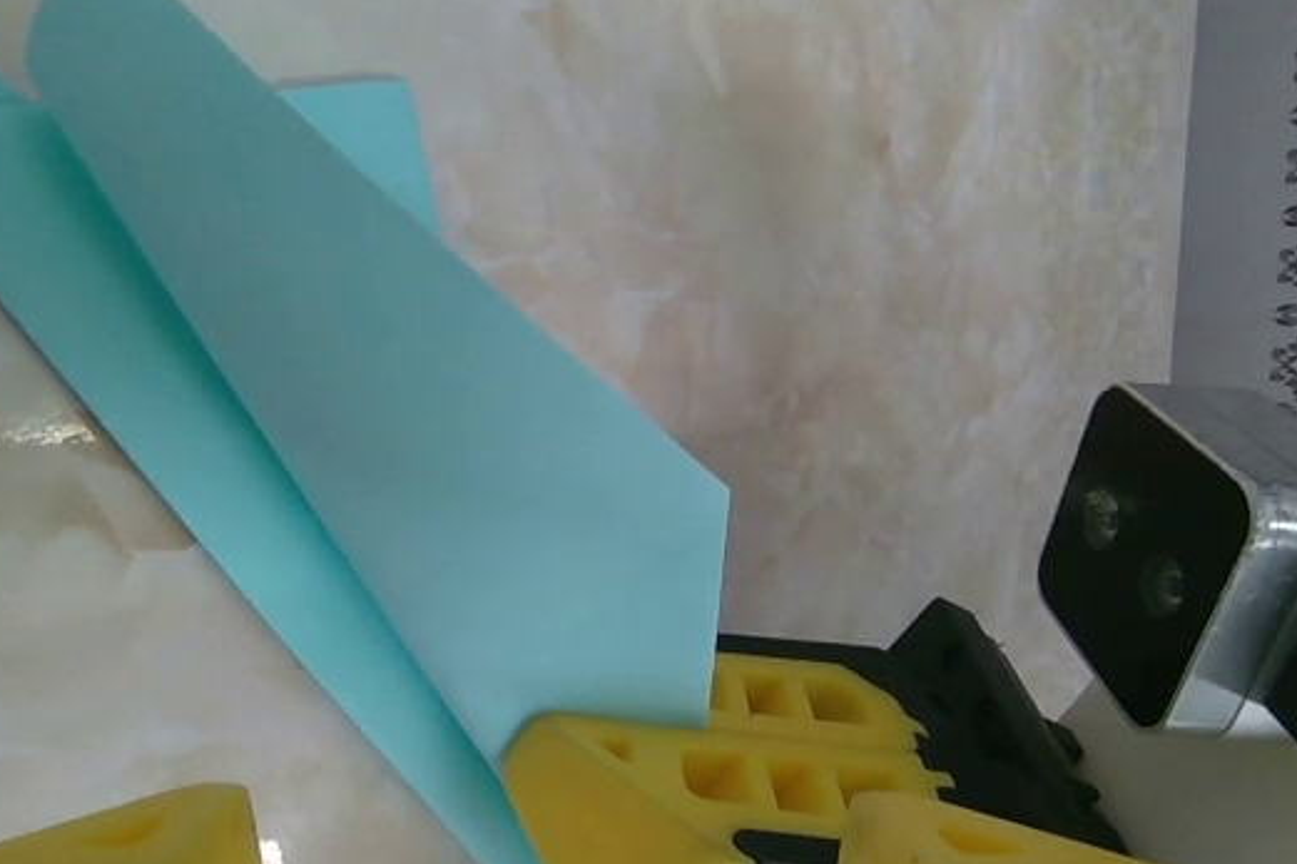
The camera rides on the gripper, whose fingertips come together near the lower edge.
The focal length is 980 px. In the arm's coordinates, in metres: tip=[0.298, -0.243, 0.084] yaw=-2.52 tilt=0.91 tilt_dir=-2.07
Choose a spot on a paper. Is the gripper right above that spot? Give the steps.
Paper: pixel (514, 544)
Spot straight below the gripper: (182, 686)
Error right in the image ~ 0.029 m
Error up in the image ~ 0.021 m
Image right, in the arm's axes = (cos(yaw), sin(yaw)) = (cos(-2.52), sin(-2.52)) = (-0.813, -0.582)
Image up, in the arm's axes = (-sin(yaw), cos(yaw)) = (0.582, -0.813)
Move = error right * image right + error up * image up = 0.029 * (-0.813, -0.582) + 0.021 * (0.582, -0.813) = (-0.011, -0.034) m
Target = tip + move = (0.298, -0.243) + (-0.011, -0.034) = (0.287, -0.277) m
Length of the move = sqrt((-0.011)**2 + (-0.034)**2) = 0.036 m
Lined up (within 0.02 m)? 0.036 >= 0.02, so no
